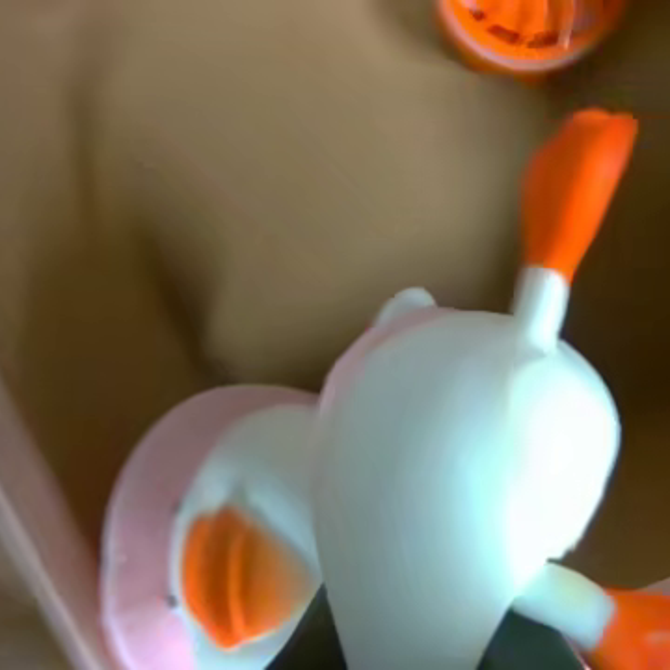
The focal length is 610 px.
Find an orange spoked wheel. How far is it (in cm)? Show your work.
Location: (520, 38)
Edges: (449, 39), (602, 39)
Span in the image = 602 - 449 = 153 px
Real span ≈ 4.1 cm
Depth = focal length × real span / span in the image = 610 × 4.1 / 153 = 16.3 cm
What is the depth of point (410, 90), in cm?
18.6
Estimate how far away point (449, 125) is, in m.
0.187
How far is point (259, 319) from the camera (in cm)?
19.7
